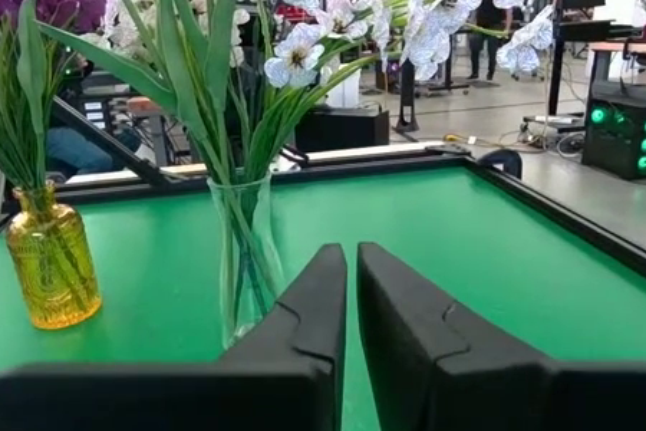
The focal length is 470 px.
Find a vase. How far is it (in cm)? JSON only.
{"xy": [45, 237], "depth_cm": 41.5}
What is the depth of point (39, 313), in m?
0.437
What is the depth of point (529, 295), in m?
0.421
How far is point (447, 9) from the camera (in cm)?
24.8
